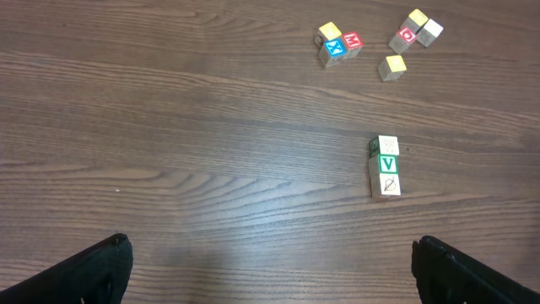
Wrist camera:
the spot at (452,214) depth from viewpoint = 42.4 cm
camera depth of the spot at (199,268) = 34.7 cm
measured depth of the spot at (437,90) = 49.2 cm
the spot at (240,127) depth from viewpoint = 41.4 cm
